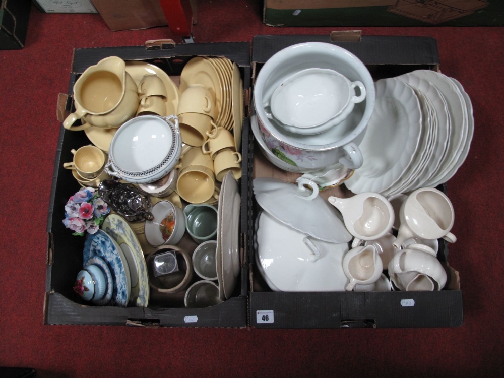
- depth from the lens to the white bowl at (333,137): 75 centimetres.
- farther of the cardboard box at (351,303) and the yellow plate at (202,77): The yellow plate.
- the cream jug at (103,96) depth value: 87 centimetres.
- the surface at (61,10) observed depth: 124 centimetres.
